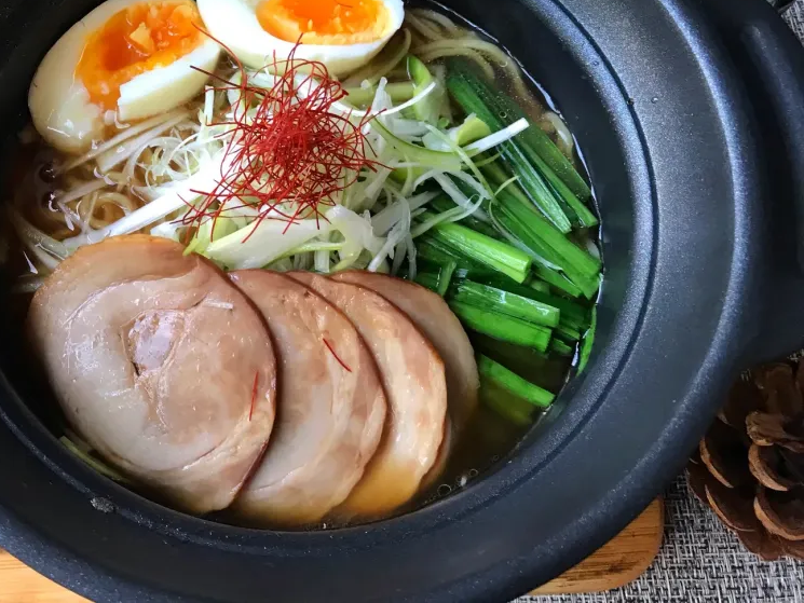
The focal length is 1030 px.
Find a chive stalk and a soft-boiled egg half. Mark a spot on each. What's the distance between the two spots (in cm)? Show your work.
Chive stalk: at (508, 148), depth ~ 29.7 cm
Soft-boiled egg half: at (294, 7), depth ~ 29.7 cm
Gap in the image plane ~ 7.4 cm
Depth gap = 29.7 - 29.7 = 0.0 cm
Straight-line distance = sqrt(gap in the image plane**2 + depth gap**2) = sqrt(7.4**2 + 0.0**2) = 7.4 cm
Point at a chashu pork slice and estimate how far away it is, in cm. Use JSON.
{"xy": [159, 367], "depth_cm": 26.2}
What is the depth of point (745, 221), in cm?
23.4
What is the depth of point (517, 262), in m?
0.282
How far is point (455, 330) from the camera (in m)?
0.277
